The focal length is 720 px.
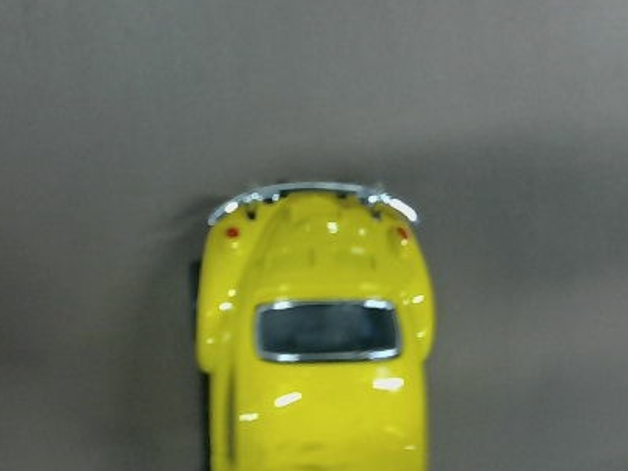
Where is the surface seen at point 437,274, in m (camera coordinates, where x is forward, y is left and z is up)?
(0.162, -0.028, -0.009)

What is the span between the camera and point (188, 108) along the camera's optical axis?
14.7 centimetres

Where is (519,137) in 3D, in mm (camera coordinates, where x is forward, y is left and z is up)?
(158, -44, 21)

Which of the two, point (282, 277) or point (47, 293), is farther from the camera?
point (47, 293)

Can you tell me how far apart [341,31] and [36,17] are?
59mm

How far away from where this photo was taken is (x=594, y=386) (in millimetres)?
173

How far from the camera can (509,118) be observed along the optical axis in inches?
6.15

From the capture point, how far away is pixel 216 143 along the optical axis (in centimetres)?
14.9

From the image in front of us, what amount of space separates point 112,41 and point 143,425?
8.2 cm

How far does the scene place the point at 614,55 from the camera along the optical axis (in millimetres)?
156

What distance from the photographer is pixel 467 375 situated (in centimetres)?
16.8

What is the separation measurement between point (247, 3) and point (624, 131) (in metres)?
0.086

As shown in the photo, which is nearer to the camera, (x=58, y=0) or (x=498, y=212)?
(x=58, y=0)

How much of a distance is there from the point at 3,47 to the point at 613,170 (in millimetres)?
130

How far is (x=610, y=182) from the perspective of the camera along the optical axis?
163mm

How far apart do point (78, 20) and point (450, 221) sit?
0.284 feet

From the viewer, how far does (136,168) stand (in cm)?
14.8

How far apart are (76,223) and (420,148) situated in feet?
0.241

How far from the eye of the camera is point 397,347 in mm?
128

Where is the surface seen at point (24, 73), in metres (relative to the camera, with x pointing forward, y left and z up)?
(0.141, 0.056, 0.031)

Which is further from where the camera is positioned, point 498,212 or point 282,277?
point 498,212
